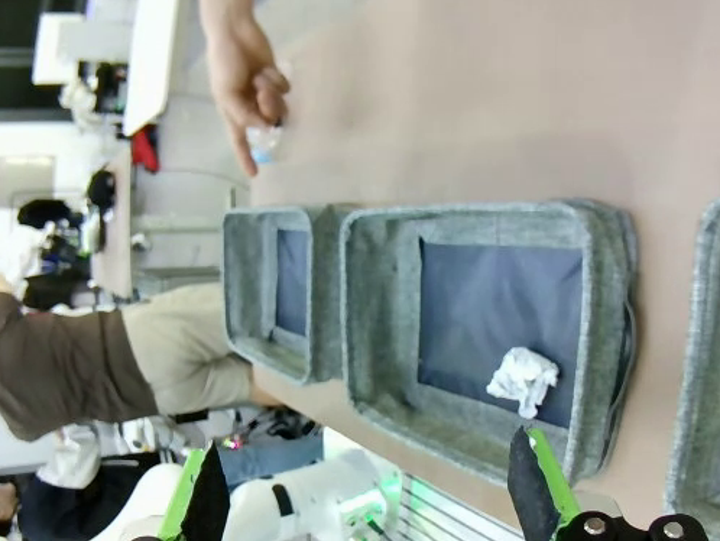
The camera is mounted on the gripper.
> Range to the spot at [314, 148]?
Estimated at 29.9 inches.
> Estimate the distance between the camera and the spot at [495, 210].
Approximately 15.7 inches.
> I need the actual distance from the spot at [271, 384] to the spot at [298, 324], not the on-screen one.
Approximately 6.5 inches.
> hey which is further back, the spot at [285, 499] or the spot at [566, 356]
I'd go with the spot at [285, 499].
> Which object, the spot at [298, 324] or the spot at [681, 172], has more distance to the camera?
Looks like the spot at [298, 324].
> Give me the range from the camera to the spot at [271, 384].
I'd say 35.6 inches.
